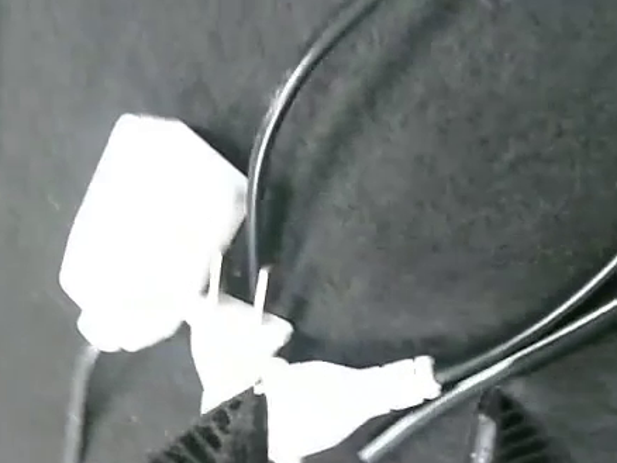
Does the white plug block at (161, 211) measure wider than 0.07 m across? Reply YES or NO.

NO

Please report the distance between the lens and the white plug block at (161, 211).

~0.14 m

